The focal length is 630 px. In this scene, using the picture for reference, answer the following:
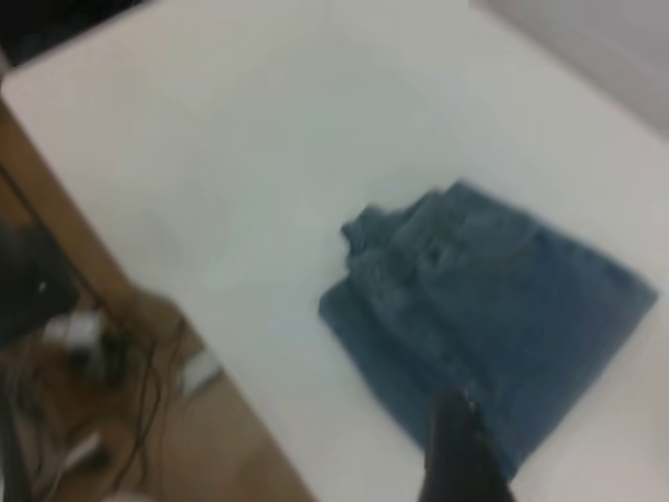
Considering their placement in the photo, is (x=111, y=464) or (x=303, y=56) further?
(x=303, y=56)

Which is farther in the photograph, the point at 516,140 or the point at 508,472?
the point at 516,140

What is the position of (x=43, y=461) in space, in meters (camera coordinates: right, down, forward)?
(-0.266, 0.191, 0.598)

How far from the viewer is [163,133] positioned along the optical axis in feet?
2.705

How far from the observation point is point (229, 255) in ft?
2.350

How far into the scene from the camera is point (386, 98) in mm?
837

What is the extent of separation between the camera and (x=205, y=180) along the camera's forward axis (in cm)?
77.8

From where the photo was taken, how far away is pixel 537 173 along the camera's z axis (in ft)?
2.484

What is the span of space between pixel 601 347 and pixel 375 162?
331mm

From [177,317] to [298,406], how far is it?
0.166 metres

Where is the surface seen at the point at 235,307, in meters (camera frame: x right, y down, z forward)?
(-0.100, 0.055, 0.678)

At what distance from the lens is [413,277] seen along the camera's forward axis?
2.137 feet

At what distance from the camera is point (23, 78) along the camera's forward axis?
89.5 centimetres

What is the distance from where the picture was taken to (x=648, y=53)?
77.3 centimetres

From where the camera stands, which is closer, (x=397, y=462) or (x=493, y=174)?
(x=397, y=462)

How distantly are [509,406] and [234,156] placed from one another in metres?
0.439

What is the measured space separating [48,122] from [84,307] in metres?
0.300

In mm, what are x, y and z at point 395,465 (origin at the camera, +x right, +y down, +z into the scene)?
(60, 189, 577)

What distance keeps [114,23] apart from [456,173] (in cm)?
56.2

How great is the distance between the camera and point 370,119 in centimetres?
81.8

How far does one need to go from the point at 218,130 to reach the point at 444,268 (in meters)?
0.356
